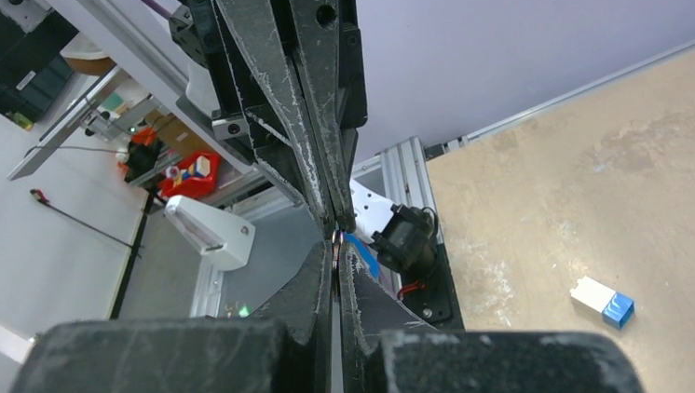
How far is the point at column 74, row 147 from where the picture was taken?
2.7 m.
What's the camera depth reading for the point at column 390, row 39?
I'd say 0.7 m.
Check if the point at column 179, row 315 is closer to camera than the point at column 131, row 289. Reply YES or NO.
YES
